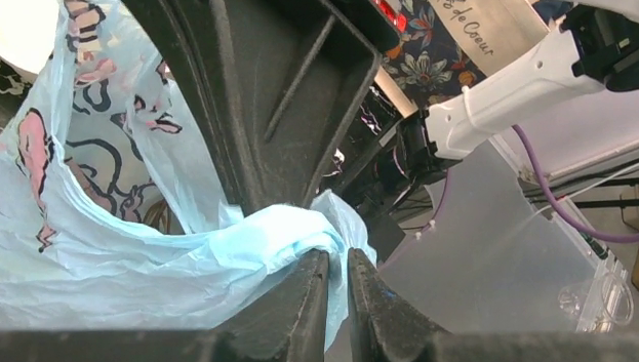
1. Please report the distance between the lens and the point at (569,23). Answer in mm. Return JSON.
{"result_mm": 389}
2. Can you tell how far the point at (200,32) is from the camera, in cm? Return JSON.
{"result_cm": 13.0}
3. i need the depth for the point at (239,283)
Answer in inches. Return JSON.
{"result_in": 5.2}
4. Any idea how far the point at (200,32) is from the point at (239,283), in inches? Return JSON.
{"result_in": 2.9}
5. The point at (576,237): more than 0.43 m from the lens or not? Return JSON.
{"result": true}
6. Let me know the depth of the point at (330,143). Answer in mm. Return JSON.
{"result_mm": 151}
